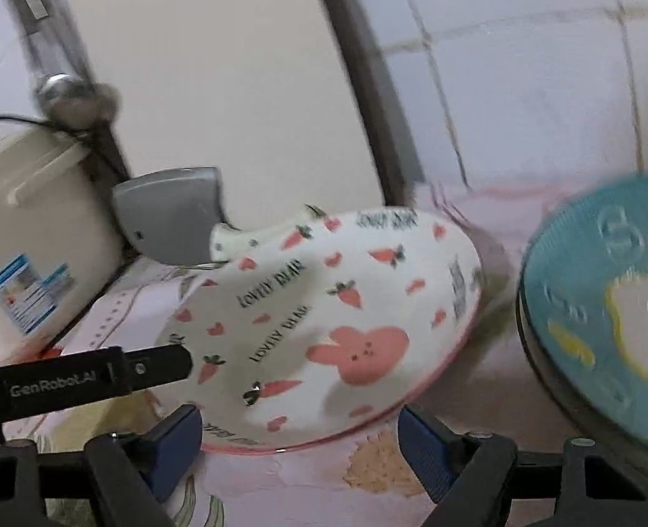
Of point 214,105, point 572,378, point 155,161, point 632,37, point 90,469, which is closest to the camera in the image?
point 90,469

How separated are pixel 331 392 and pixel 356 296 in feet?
0.258

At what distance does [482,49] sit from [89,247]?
41.9 cm

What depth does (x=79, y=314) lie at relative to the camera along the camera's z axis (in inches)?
17.70

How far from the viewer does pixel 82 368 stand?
0.522 feet

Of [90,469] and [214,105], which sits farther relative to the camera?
[214,105]

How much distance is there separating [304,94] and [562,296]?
23.6 cm

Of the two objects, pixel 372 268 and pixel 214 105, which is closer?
pixel 372 268

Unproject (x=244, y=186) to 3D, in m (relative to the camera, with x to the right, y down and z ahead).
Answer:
(-0.068, -0.068, 0.400)

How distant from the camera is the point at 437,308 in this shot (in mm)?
248

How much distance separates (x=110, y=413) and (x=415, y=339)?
0.211m

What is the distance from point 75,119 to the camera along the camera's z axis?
0.414 m

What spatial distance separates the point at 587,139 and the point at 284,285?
0.853ft

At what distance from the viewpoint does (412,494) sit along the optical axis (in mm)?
169

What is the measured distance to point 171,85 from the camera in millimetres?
382

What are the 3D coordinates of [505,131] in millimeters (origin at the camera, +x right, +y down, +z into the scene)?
(143, -106, 339)

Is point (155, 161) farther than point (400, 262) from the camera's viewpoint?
Yes

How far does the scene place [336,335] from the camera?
10.43 inches

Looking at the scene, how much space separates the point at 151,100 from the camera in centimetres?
40.0

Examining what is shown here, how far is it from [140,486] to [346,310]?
22.0 cm

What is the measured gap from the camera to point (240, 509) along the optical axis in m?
0.190

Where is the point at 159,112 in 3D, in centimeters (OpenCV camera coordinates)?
(-15.2, -14.5, 40.3)

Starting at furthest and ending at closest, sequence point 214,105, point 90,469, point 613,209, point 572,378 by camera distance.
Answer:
point 214,105 > point 613,209 > point 572,378 > point 90,469
